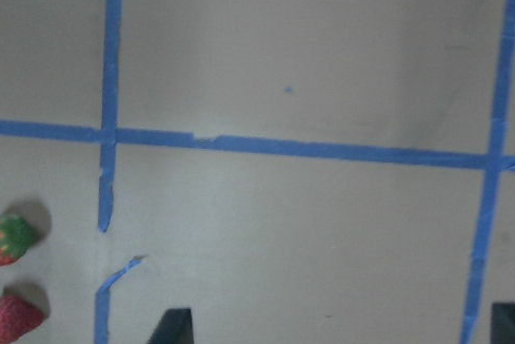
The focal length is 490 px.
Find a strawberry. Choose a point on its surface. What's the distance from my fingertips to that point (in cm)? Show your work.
Where the fingertips would meet: at (338, 316), depth ≈ 16.0 cm
Strawberry: at (8, 317), depth ≈ 30.0 cm
Ahead = object depth − fingertip depth = 30.0 − 16.0 = 14.0 cm
Right of the fingertips ≈ -19.3 cm
Down from the fingertips ≈ 5.1 cm
Distance = √(ahead² + right² + down²) = √(14.0² + (-19.3)² + 5.1²) = 24.4 cm
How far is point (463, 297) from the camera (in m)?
0.315
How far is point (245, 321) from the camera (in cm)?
32.1
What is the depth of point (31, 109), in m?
0.307
